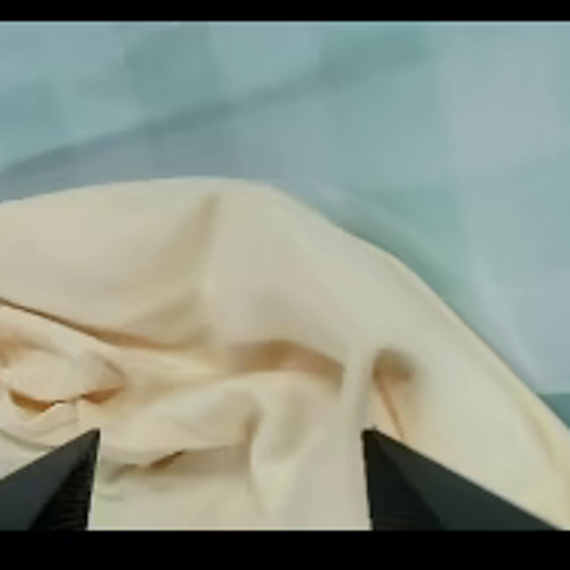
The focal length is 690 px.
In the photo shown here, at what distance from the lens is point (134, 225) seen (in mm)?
297

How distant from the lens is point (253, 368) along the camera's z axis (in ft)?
0.986

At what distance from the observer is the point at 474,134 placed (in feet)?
0.842

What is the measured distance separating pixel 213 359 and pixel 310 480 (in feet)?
0.218

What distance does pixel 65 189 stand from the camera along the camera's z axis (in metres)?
0.318

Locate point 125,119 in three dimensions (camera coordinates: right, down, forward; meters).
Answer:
(-0.069, -0.072, 0.300)

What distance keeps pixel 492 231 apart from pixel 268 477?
13.6cm

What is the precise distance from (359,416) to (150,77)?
0.545 ft

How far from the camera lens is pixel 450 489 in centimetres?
15.3

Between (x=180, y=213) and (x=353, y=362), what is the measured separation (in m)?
0.094

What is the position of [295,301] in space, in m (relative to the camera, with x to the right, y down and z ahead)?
(0.004, 0.007, 0.280)

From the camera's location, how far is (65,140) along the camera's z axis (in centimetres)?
31.2

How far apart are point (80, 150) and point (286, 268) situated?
0.368 ft

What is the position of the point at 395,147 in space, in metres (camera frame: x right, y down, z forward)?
(0.041, -0.051, 0.266)

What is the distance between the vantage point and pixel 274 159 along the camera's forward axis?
0.925ft

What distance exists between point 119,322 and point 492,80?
0.180m

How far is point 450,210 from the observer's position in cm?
26.4

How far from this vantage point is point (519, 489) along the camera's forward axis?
0.879 feet
